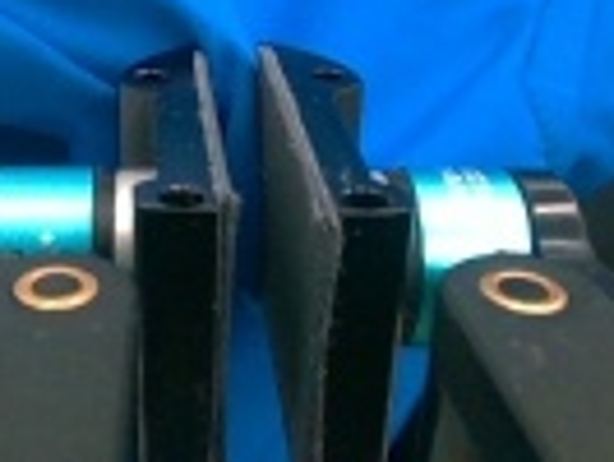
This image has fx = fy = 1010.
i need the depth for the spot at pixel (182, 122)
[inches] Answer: 3.9 in
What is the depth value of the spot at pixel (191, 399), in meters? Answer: 0.088 m
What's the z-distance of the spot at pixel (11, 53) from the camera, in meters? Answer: 0.124 m
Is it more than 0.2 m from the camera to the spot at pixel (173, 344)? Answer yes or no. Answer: no
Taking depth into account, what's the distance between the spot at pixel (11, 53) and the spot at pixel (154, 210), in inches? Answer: 2.1 in
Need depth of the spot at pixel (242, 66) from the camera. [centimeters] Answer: 12.8 cm
